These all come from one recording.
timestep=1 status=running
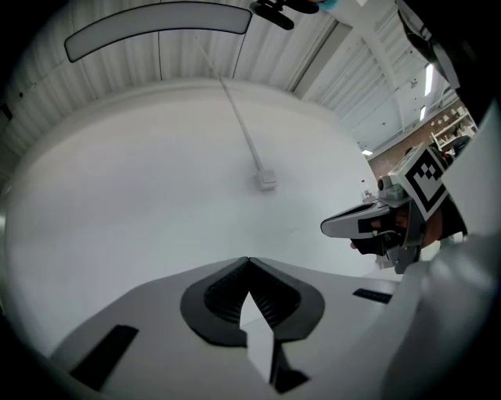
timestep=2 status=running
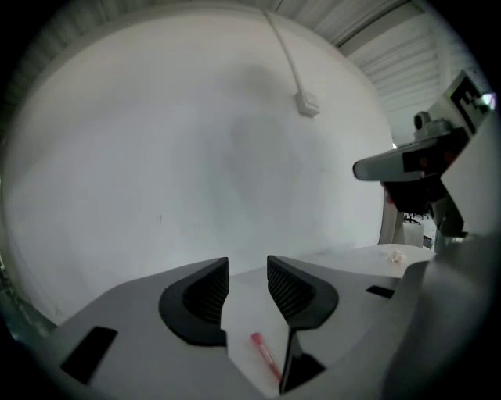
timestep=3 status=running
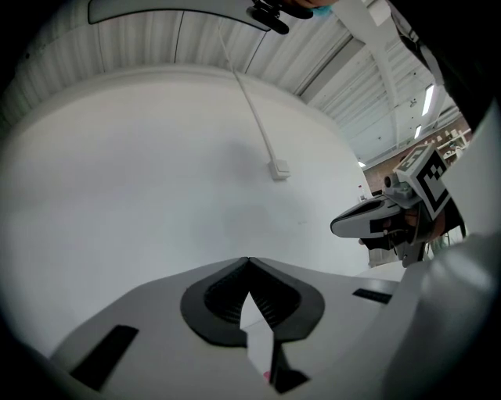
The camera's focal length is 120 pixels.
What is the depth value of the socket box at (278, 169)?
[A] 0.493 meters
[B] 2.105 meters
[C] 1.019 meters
[A] 0.493 meters
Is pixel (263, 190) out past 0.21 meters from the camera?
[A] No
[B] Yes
[B] Yes
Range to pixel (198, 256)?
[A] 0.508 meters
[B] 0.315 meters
[B] 0.315 meters
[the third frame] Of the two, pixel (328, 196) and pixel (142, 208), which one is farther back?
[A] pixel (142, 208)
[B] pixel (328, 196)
[B] pixel (328, 196)
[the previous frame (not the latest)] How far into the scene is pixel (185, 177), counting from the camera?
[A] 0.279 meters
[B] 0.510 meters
[A] 0.279 meters
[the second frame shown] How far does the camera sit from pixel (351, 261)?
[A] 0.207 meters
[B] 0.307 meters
[B] 0.307 meters
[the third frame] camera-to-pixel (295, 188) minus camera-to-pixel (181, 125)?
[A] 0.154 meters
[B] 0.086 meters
[A] 0.154 meters
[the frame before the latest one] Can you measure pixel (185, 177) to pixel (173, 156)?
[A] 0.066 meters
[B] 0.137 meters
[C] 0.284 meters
[A] 0.066 meters
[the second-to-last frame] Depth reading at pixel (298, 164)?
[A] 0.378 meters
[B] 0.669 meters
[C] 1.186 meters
[A] 0.378 meters
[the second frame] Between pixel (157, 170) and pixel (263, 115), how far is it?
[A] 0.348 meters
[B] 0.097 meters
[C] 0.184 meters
[A] 0.348 meters
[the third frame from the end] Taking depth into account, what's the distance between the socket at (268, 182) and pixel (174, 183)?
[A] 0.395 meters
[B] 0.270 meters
[A] 0.395 meters
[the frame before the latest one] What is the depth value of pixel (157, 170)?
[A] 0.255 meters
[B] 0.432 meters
[A] 0.255 meters
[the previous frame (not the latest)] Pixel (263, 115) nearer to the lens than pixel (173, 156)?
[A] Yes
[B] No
[B] No
